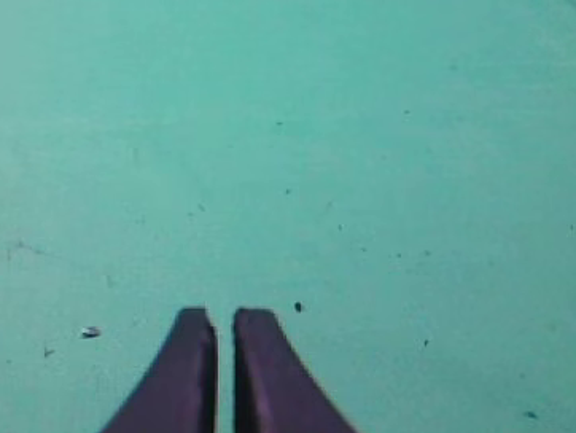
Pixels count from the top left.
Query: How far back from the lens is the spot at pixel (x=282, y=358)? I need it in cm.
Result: 10.2
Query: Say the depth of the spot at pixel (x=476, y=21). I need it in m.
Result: 0.446
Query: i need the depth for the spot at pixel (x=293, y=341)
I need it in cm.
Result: 28.5
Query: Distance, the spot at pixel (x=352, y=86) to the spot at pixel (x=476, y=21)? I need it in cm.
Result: 9.6
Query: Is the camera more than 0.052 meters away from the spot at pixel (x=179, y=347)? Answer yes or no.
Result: yes
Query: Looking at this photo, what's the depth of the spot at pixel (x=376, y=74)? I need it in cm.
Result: 41.0
